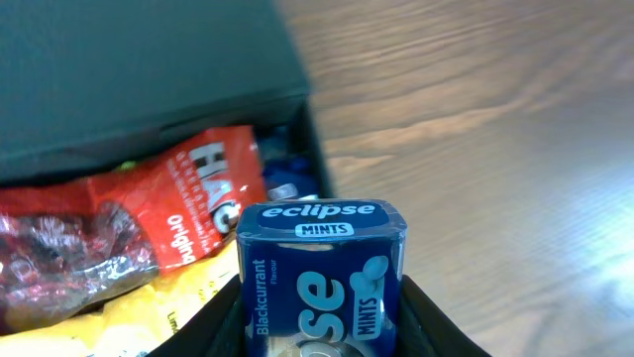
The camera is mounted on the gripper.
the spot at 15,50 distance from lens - 0.17 m
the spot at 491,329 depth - 0.28 m
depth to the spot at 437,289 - 0.27 m
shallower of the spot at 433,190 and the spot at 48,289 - the spot at 48,289
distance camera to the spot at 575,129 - 0.31 m
